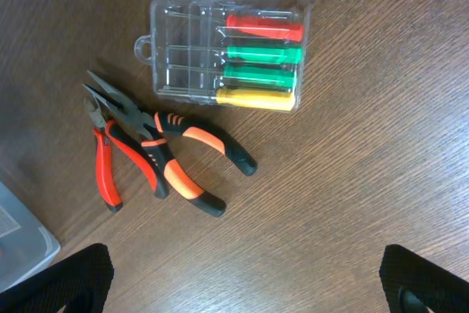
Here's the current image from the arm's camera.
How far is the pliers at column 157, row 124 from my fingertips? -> 162 millimetres.
